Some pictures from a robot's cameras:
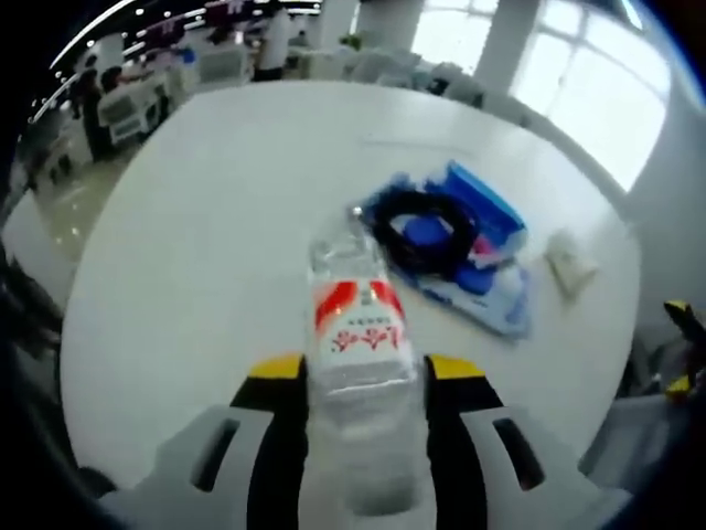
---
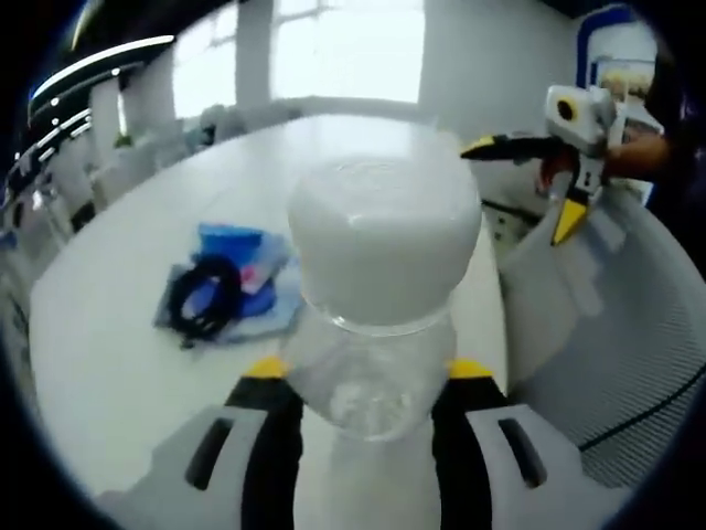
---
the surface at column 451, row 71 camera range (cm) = 155.0
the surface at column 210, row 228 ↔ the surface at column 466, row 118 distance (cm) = 233.5
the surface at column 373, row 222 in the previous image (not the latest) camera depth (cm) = 21.9
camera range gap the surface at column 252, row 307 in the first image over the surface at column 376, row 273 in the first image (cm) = 4.0
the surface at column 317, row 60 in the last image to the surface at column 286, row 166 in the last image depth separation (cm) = 125.1
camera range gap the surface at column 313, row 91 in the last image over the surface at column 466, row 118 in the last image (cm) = 33.6
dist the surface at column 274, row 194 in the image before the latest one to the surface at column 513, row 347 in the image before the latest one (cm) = 30.2
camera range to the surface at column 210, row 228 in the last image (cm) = 27.1
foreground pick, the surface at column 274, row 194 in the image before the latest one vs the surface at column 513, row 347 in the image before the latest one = surface at column 513, row 347 in the image before the latest one
